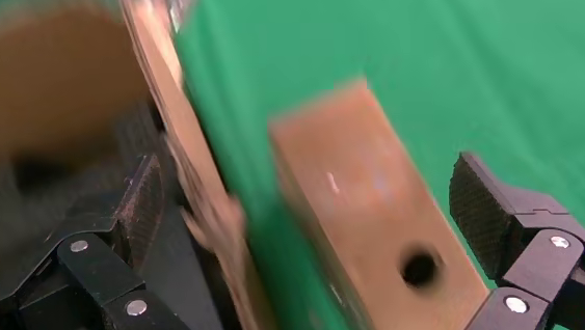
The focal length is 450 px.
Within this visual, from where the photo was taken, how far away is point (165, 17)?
43.5 cm

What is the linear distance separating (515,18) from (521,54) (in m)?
0.039

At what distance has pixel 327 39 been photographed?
17.44 inches

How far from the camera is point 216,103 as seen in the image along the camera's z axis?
430mm

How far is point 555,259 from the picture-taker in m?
0.102

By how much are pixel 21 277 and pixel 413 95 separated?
396 mm

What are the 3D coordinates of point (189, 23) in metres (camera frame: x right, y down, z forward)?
(-0.102, -0.140, 0.437)

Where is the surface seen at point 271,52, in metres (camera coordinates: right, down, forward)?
(-0.021, -0.111, 0.438)

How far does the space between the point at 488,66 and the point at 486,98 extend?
3.2cm

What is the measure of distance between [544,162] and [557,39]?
0.420 feet

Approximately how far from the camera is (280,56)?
0.438 meters

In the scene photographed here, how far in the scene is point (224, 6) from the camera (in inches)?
17.35

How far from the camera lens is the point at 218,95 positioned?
16.95 inches

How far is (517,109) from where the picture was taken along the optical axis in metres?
0.444
